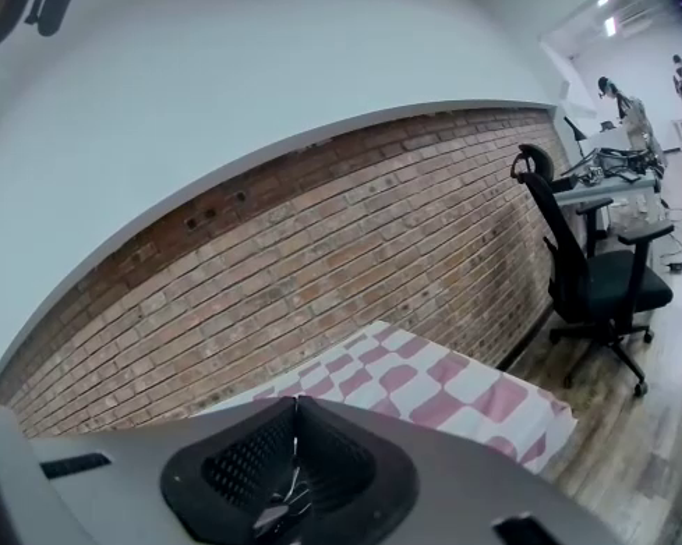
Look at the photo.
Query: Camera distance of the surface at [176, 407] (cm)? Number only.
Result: 54.2
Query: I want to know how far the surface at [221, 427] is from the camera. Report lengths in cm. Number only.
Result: 5.9
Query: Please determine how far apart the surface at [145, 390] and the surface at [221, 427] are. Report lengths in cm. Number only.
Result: 89.4
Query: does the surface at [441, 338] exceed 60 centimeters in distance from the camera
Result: Yes
